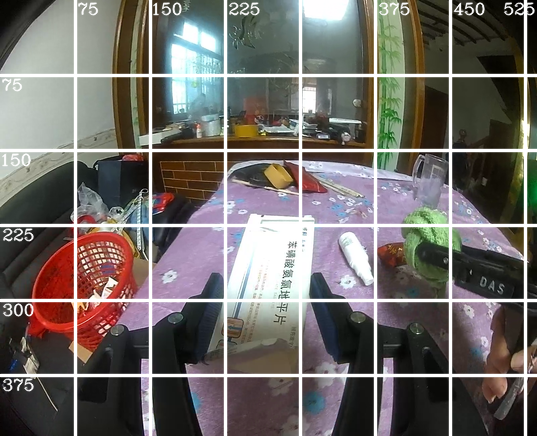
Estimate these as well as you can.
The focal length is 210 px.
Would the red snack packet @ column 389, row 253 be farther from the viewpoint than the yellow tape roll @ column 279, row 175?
no
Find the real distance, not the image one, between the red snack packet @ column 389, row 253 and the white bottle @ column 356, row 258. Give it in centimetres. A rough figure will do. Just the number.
6
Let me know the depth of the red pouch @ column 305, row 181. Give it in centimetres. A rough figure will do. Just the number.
52
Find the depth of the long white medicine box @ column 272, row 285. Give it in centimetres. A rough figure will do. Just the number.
12
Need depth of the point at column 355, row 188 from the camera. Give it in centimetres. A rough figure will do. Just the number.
56
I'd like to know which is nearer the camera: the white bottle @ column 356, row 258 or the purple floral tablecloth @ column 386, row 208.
white bottle
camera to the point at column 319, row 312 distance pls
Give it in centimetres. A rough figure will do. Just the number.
9
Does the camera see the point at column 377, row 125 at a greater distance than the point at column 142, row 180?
no
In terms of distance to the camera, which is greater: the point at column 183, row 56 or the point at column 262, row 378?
point at column 183, row 56
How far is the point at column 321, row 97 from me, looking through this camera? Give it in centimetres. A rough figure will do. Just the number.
86
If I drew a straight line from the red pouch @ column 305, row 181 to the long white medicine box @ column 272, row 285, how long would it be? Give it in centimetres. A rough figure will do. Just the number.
44
